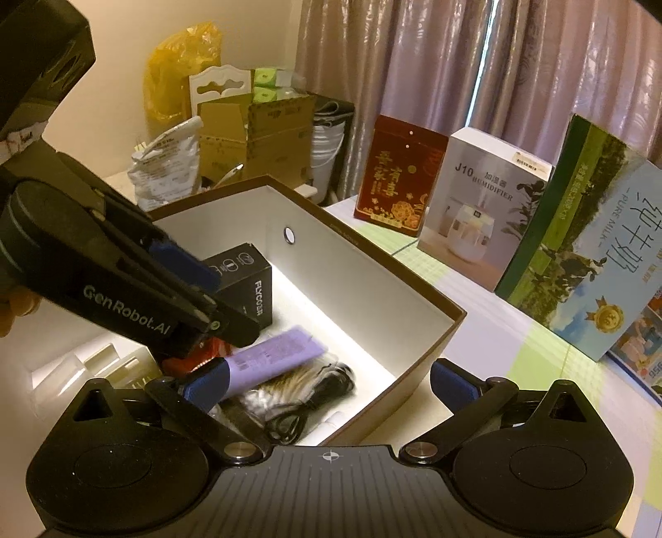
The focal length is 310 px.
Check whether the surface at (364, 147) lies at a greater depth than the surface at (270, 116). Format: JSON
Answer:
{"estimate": true}
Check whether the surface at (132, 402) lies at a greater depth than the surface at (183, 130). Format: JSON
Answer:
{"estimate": false}
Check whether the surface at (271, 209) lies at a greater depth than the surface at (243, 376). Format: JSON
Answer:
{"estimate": true}
